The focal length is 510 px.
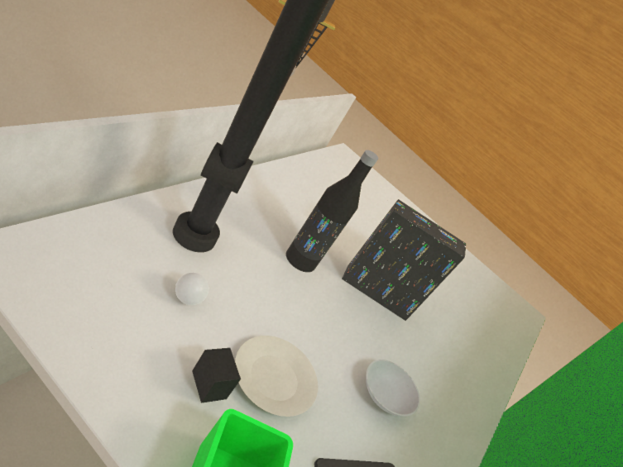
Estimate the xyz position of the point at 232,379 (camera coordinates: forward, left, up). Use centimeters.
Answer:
(75.6, 11.6, -21.7)

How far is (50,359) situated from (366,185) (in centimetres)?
106.3

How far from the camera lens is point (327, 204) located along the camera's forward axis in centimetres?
102.1

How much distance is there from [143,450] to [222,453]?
0.11m

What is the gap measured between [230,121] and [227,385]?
0.67 m

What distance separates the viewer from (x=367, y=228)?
54.50 inches

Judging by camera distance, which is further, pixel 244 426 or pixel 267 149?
pixel 267 149

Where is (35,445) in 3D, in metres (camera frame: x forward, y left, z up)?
(1.219, 0.658, -0.508)

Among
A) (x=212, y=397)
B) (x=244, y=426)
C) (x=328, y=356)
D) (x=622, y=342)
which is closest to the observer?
(x=244, y=426)

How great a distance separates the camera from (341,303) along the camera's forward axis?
1100mm

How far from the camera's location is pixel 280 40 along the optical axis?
72.8 centimetres

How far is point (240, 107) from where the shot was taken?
32.49 inches

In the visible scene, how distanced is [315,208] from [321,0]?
0.45m

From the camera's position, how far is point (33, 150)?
83.0 centimetres

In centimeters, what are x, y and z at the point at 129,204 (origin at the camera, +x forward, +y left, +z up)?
(100.8, 36.0, 5.7)

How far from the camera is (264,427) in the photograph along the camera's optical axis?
2.257ft

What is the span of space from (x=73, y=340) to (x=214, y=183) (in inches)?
13.71

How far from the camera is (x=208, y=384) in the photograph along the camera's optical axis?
755 millimetres

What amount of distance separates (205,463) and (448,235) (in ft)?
2.24

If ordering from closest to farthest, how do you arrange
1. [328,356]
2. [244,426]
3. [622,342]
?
[244,426] → [328,356] → [622,342]

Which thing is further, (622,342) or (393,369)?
(622,342)

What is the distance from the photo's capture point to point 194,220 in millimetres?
974
